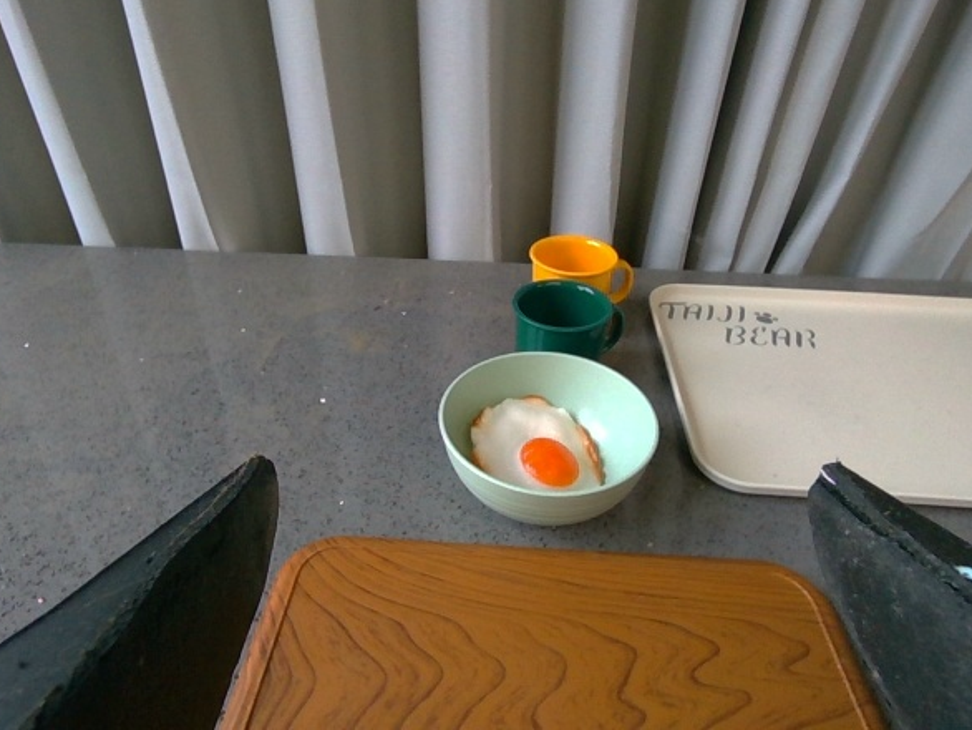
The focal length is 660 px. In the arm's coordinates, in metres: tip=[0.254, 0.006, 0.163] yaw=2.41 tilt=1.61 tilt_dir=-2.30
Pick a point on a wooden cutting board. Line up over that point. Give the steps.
Wooden cutting board: at (382, 631)
Where the gripper would land: below the picture
Gap right in the picture ≈ -0.048 m
Gap up in the picture ≈ 0.141 m
Picture right, in the arm's axes = (cos(yaw), sin(yaw)) = (cos(2.41), sin(2.41)) = (-0.744, 0.668)
Picture up, in the arm's axes = (-sin(yaw), cos(yaw)) = (-0.668, -0.744)
Move = gap right × picture right + gap up × picture up = -0.048 × (-0.744, 0.668) + 0.141 × (-0.668, -0.744) = (-0.058, -0.137) m
Goal = tip + move = (0.254, 0.006) + (-0.058, -0.137) = (0.196, -0.131) m
Distance to move = √((-0.058)² + (-0.137)²) = 0.149 m
Already lined up (within 0.02 m)? 0.149 ≥ 0.02, so no
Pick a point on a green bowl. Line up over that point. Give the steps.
Green bowl: at (602, 399)
Where the gripper would land: below the picture
Gap right in the picture ≈ 0.081 m
Gap up in the picture ≈ 0.293 m
Picture right, in the arm's axes = (cos(yaw), sin(yaw)) = (cos(2.41), sin(2.41)) = (-0.744, 0.668)
Picture up, in the arm's axes = (-sin(yaw), cos(yaw)) = (-0.668, -0.744)
Move = gap right × picture right + gap up × picture up = 0.081 × (-0.744, 0.668) + 0.293 × (-0.668, -0.744) = (-0.256, -0.164) m
Goal = tip + move = (0.254, 0.006) + (-0.256, -0.164) = (-0.002, -0.158) m
Distance to move = √((-0.256)² + (-0.164)²) = 0.304 m
Already lined up (within 0.02 m)? 0.304 ≥ 0.02, so no
